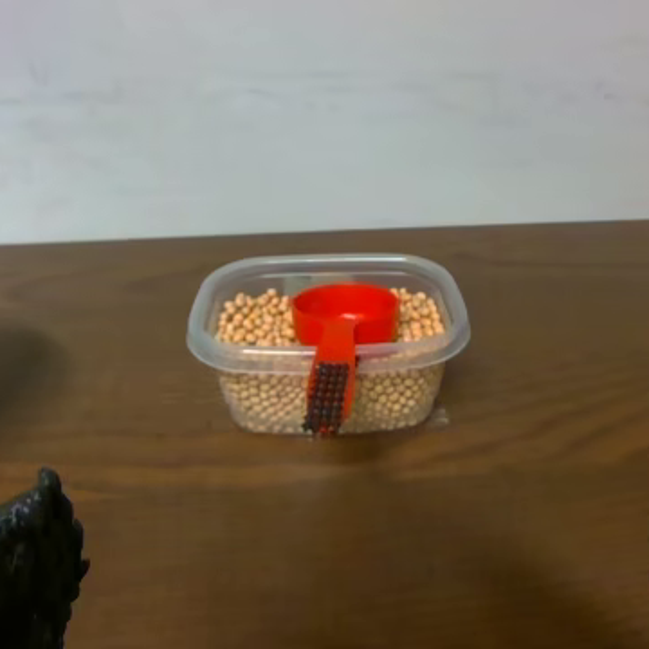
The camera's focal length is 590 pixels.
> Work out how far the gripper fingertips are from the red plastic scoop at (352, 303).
around 278 millimetres
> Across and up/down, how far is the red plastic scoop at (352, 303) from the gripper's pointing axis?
left by 2 millimetres and down by 72 millimetres
